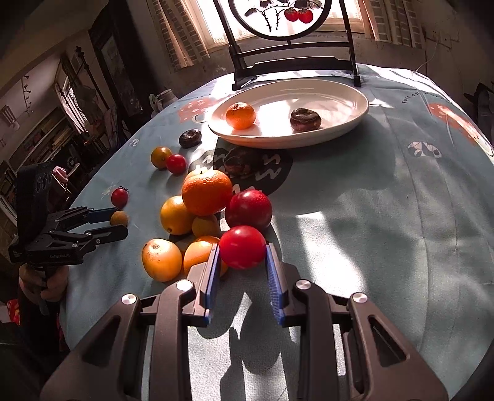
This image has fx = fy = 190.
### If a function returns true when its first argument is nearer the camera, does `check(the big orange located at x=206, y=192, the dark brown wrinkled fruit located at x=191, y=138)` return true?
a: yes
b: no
a

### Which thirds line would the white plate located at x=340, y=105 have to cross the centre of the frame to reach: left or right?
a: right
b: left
b

